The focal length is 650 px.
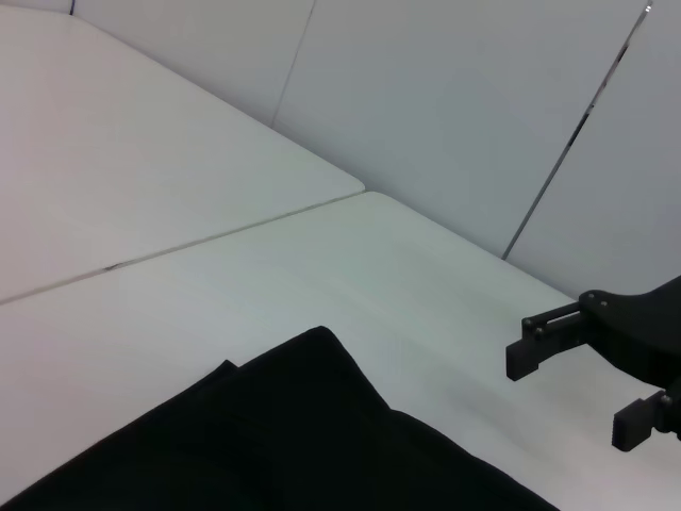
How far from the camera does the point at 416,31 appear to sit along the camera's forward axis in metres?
0.802

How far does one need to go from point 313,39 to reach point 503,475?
0.639m

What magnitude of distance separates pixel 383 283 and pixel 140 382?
0.297 m

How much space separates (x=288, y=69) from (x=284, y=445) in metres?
0.643

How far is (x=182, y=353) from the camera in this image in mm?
416

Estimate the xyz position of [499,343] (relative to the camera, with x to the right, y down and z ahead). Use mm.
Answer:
(156, 79, 611)

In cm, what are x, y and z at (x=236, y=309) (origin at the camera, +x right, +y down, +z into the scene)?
(-7.2, 3.7, 48.5)

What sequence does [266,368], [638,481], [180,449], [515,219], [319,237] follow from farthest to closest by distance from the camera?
[515,219] → [319,237] → [638,481] → [266,368] → [180,449]

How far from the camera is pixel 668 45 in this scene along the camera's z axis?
68.8 centimetres

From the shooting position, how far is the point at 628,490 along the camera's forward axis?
1.565ft

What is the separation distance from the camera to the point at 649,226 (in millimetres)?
744

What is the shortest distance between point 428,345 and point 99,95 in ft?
1.599

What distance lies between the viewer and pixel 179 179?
2.121 feet

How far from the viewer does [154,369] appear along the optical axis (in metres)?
0.393

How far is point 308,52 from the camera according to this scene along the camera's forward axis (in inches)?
34.50

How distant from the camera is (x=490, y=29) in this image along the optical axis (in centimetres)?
76.3

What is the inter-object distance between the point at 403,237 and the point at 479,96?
0.657 ft

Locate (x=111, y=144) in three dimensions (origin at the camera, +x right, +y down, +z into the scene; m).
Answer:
(-0.222, -0.116, 0.653)

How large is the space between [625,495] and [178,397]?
32.6cm

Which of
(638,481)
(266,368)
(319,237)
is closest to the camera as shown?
(266,368)

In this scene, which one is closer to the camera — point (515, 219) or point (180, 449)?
point (180, 449)

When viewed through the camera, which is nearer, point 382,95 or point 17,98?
point 17,98

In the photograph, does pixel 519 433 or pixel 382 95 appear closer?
pixel 519 433
